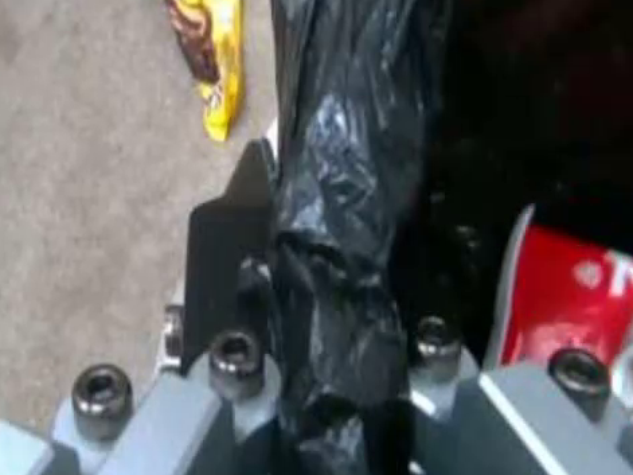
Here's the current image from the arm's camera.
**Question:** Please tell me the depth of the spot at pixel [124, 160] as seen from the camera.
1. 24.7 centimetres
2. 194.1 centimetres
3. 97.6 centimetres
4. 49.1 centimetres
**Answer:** 4

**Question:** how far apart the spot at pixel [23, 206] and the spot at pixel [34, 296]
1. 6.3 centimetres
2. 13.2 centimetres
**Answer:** 1

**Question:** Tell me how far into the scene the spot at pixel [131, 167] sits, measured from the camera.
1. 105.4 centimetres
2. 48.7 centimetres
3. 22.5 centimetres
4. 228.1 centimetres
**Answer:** 2

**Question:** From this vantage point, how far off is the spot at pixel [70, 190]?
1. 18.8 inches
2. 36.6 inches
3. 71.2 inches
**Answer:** 1

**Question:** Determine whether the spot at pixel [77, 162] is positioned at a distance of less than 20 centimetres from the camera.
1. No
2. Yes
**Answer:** 1

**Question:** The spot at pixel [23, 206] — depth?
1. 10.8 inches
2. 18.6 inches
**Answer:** 2

